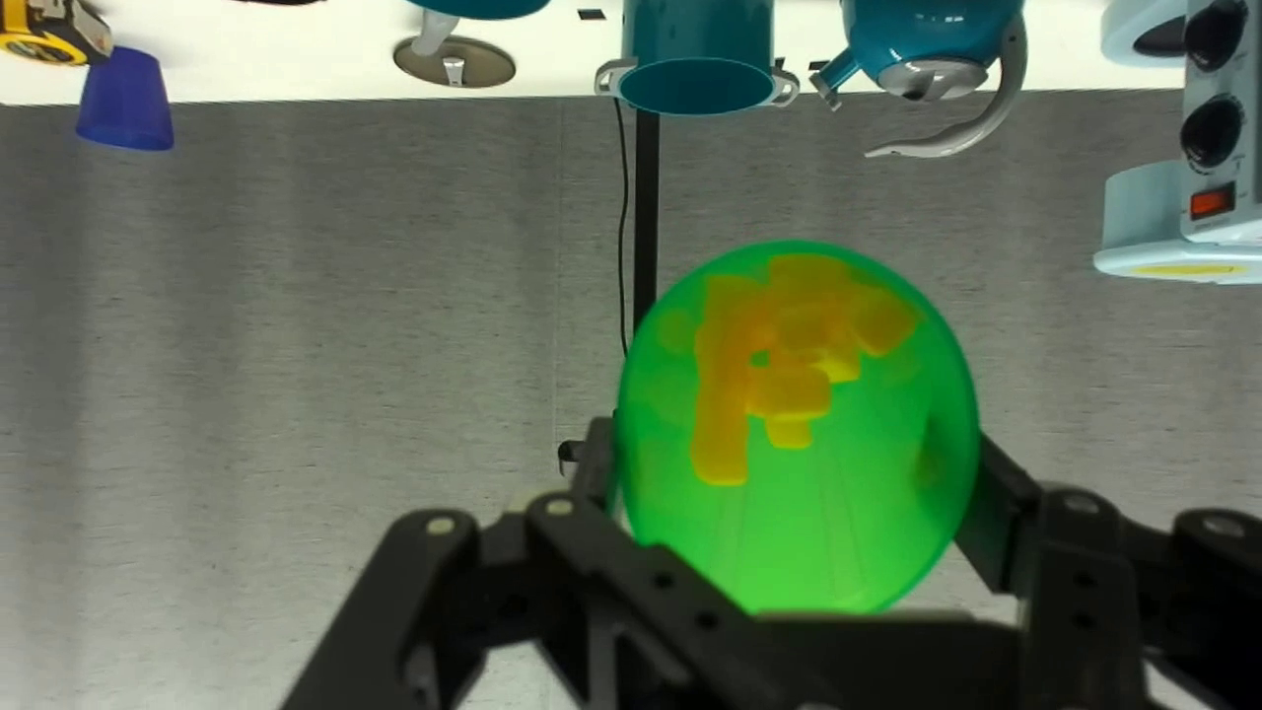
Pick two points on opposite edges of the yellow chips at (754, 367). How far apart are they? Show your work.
Physical size: about 4.8 cm
Endpoints: (693, 435), (846, 267)
Size in the image = sqrt((846 - 693)^2 + (435 - 267)^2) = 227 px
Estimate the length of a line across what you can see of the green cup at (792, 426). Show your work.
Physical size: about 7.3 cm
Endpoints: (616, 426), (979, 426)
Size in the image = 979 - 616 = 363 px
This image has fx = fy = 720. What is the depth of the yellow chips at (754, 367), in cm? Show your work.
Depth = focal length * physical size / size in the image = 720 * 4.8 / 227 = 15.2 cm
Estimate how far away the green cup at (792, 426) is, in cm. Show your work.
Depth = focal length * physical size / size in the image = 720 * 7.3 / 363 = 14.5 cm
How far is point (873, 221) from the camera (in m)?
1.074
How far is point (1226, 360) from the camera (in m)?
1.023
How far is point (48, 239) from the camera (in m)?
1.099
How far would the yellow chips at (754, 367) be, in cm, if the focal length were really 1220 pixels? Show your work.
Depth = focal length * physical size / size in the image = 1220 * 4.8 / 227 = 25.8 cm
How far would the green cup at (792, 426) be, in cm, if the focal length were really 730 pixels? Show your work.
Depth = focal length * physical size / size in the image = 730 * 7.3 / 363 = 14.7 cm
